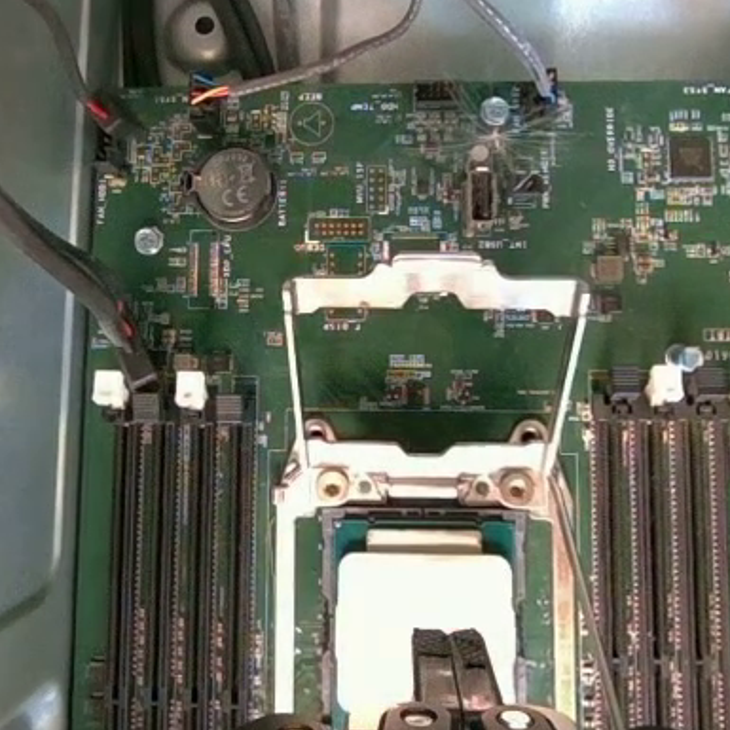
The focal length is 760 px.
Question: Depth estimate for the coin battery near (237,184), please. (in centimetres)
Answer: Somewhere near 20.1 cm.

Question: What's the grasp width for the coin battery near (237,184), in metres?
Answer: 0.022 m, roughly.

